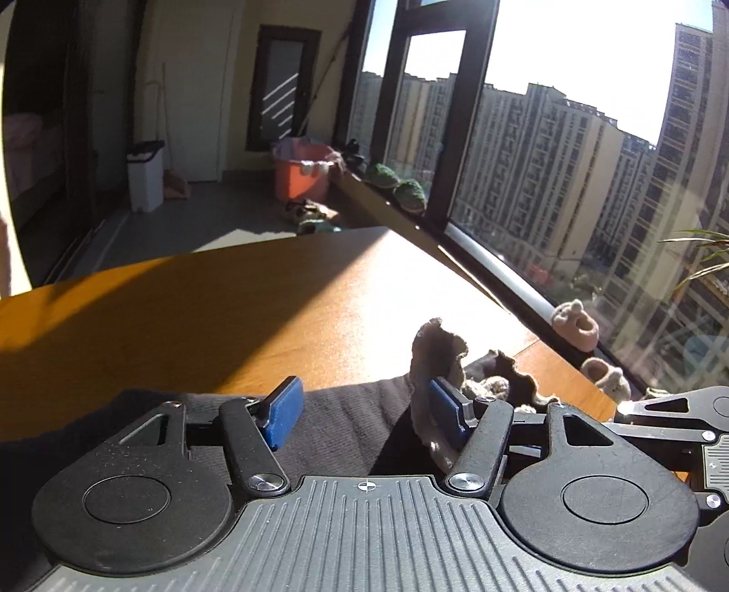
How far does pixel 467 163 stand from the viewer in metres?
1.274

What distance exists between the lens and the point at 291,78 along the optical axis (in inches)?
80.10

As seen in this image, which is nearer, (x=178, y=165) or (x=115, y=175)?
(x=115, y=175)

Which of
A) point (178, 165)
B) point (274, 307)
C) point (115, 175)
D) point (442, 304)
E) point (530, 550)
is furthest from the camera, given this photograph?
point (178, 165)

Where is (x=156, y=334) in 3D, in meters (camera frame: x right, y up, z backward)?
(-0.164, -0.026, -0.231)

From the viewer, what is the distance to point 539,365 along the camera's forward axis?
278mm

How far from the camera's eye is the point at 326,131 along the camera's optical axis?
7.755ft

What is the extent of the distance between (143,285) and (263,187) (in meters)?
2.095

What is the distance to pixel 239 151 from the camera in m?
2.201

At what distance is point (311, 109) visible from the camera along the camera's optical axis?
221.9 centimetres

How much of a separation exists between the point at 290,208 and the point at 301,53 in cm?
127.8

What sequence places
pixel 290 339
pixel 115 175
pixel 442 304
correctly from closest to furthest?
pixel 290 339 → pixel 442 304 → pixel 115 175

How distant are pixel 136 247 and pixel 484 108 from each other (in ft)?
5.402

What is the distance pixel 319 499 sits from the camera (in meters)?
0.055

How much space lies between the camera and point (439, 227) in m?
1.377

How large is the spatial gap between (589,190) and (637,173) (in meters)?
0.183

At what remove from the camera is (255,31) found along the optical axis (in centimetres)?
171.0

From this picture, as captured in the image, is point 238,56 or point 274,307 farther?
point 238,56

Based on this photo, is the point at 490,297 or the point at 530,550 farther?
the point at 490,297

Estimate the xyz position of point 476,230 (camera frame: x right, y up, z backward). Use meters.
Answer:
(0.449, 0.283, -1.310)

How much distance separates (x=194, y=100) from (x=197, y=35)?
495 mm

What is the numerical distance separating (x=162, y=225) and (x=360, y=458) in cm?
181.7

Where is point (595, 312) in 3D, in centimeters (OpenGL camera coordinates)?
(71.6, -3.6, -89.0)
